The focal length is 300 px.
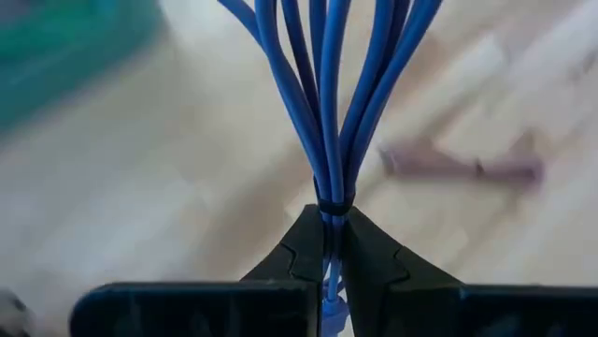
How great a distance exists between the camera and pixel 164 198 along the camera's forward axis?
0.845 ft

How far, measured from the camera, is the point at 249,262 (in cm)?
25.8

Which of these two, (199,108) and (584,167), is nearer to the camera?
(199,108)

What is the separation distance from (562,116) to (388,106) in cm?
19.7

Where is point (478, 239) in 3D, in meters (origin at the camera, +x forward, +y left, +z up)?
(0.288, -0.170, -0.065)

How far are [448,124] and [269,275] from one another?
0.970ft

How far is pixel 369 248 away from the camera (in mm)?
72

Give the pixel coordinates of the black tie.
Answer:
[334,208]

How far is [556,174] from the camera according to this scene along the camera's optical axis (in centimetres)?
31.0

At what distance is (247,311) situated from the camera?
35 millimetres

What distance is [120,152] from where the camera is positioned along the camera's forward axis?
259mm

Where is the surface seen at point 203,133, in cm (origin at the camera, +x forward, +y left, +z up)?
(27.1, 8.8, 3.4)

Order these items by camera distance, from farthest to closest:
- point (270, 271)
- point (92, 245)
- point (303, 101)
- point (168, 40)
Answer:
1. point (168, 40)
2. point (92, 245)
3. point (303, 101)
4. point (270, 271)

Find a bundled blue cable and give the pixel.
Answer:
[321, 103]

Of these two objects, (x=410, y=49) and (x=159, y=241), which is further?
(x=159, y=241)

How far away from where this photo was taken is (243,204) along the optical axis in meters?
0.265

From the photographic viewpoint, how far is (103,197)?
251 mm

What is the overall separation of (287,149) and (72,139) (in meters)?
0.184

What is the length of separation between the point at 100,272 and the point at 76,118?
5.22 inches
